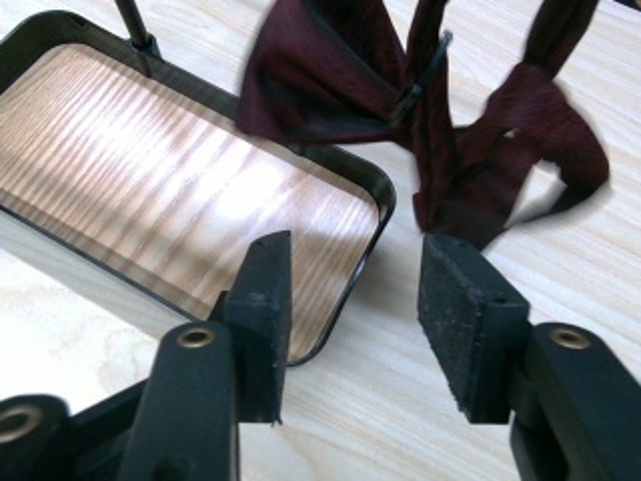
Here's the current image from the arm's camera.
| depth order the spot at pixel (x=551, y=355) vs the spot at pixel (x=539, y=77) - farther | spot at pixel (x=539, y=77) |
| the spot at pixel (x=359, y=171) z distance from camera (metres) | 0.211 |
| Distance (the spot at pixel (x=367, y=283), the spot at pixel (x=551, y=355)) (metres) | 0.145 |
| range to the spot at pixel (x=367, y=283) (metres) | 0.210 |
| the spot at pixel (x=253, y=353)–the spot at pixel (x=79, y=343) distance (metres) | 0.147 |
